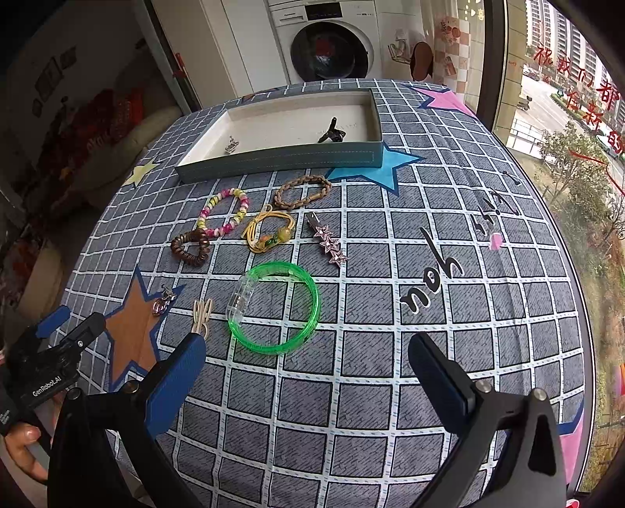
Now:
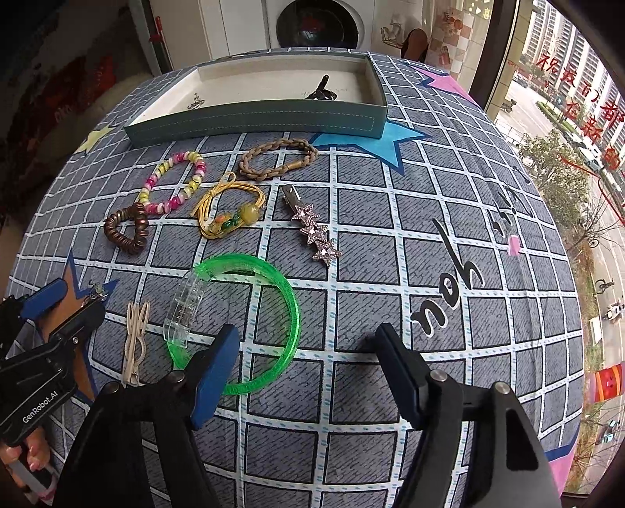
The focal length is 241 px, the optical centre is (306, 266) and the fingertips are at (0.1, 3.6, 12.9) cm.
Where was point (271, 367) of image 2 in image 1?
[300, 333]
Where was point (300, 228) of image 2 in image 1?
[320, 242]
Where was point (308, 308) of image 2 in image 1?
[326, 295]
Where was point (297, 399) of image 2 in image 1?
[317, 358]
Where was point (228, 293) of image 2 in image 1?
[271, 288]
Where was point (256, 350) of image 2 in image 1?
[290, 325]
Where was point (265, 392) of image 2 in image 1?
[296, 353]
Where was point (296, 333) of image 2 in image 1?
[316, 310]
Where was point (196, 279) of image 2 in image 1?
[248, 281]
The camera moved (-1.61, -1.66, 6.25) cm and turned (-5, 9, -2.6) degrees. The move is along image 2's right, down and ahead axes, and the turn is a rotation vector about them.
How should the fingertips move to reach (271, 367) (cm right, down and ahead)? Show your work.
Match in image 1: (300, 333)
Lens distortion: too large to triangulate
Depth by eye: about 11.1 cm
Right of the camera: about -1.7 cm
Down from the camera: about 5.0 cm
From the fingertips = (right, down, depth) - fingertips = (-1.7, 5.0, 11.1) - (0.1, 3.6, 12.9) = (-1.8, 1.4, -1.8) cm
Would the fingertips close on that exact spot? yes
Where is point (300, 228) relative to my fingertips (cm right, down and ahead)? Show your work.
Match in image 1: (320, 242)
Lens distortion: small
Corrected for the turn = (320, 242) rotated by (5, -9, 2.6) degrees = (284, 220)
Disparity in x = 284 - 300 = -16 px
Pixels from centre = 284 - 306 = -22 px
Depth = (focal length * move right - pixels from centre * move ahead) / disparity = (241 * (-1.61) - (-22) * 6.25) / (-16) = (-388.01 - (-137.5)) / (-16) = -250.51 / (-16) = 15.7 cm
Right of the camera = (x - centre x) * depth / focal length = (300 - 306) * 15.7 / 241 = -0.4 cm
Down from the camera = (y - centre y) * depth / focal length = (228 - 266) * 15.7 / 241 = -2.5 cm
From the fingertips = (right, down, depth) - fingertips = (-0.4, -2.5, 15.7) - (0.1, 3.6, 12.9) = (-0.5, -6.1, 2.8) cm
Would the fingertips close on that exact spot? no
